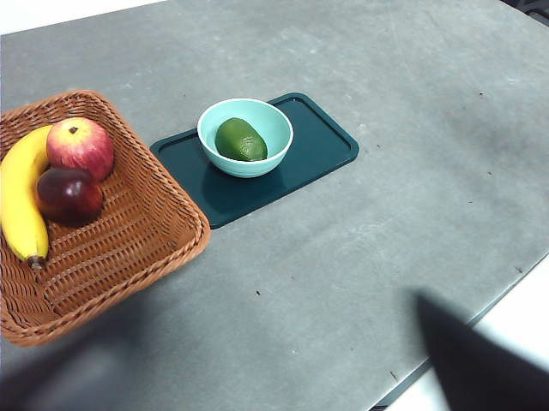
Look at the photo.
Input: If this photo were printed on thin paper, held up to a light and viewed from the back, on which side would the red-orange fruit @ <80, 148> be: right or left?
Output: Right
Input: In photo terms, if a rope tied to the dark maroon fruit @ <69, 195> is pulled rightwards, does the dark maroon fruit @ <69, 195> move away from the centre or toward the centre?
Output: Toward the centre
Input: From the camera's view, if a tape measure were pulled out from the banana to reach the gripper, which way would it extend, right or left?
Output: Right
